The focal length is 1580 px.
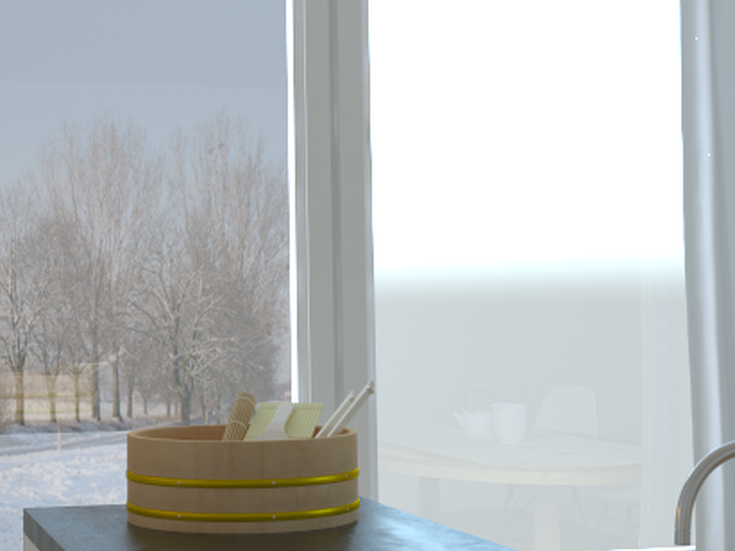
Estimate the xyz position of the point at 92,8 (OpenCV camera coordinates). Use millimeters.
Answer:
(-691, -671, 3903)

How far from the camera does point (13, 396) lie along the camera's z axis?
3821 mm

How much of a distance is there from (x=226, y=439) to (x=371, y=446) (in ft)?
4.76

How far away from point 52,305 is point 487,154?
48.1 inches

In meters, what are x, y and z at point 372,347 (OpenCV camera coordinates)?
(0.01, 0.18, 4.10)

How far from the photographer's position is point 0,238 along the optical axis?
3819mm

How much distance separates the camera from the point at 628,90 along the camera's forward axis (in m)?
4.38

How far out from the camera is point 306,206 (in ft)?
13.3

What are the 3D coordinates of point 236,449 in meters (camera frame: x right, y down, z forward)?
(-0.20, 0.26, 2.41)

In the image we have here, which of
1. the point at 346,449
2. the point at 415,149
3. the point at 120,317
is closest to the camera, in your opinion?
the point at 346,449

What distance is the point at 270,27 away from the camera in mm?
4055

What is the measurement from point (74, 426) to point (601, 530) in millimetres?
1437

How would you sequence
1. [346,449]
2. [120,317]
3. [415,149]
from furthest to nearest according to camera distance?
[415,149] > [120,317] > [346,449]

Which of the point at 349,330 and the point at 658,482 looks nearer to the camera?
the point at 349,330

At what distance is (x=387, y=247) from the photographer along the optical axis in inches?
163

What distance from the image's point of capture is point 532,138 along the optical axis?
4.28 m

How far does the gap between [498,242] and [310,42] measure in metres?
0.73

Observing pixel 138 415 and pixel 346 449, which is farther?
pixel 138 415

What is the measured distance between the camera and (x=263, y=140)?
159 inches

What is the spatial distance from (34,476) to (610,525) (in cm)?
154

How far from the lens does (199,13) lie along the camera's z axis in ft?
13.1

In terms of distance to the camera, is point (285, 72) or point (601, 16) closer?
point (285, 72)

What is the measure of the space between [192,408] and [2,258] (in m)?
0.60
